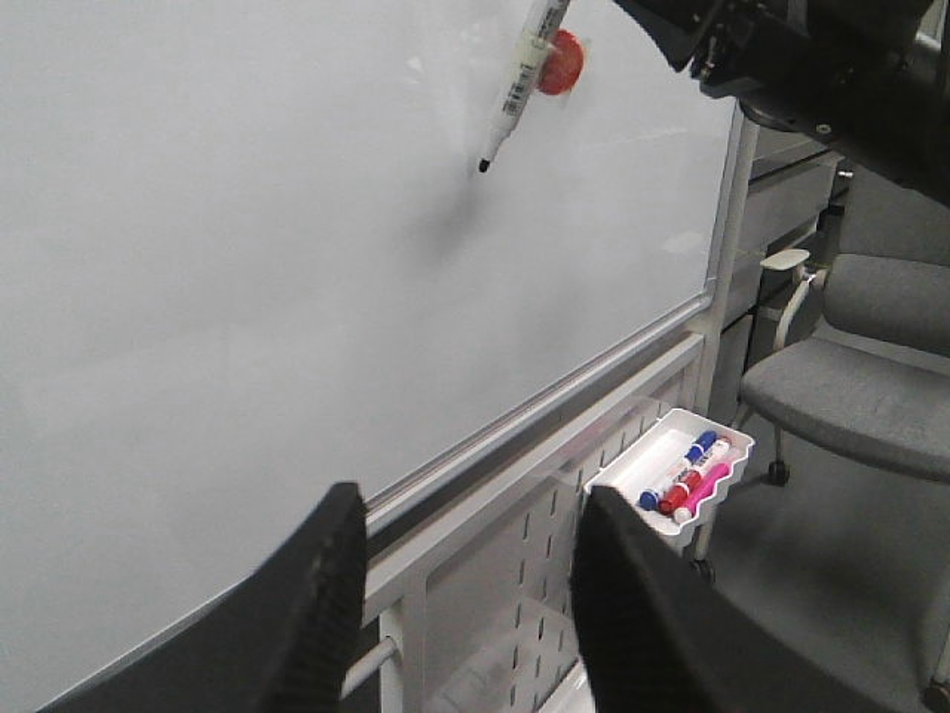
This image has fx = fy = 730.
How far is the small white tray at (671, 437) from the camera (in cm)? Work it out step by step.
Actual size ~ 9.4 cm
Edge pixels: (638, 439), (719, 503)
Apparent size = sqrt((719 - 638)**2 + (503 - 439)**2) = 103 px
Depth = focal length * actual size / apparent size = 730 * 9.4 / 103 = 66.6 cm
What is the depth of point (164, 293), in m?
0.252
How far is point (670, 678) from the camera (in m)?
0.070
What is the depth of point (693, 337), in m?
0.746
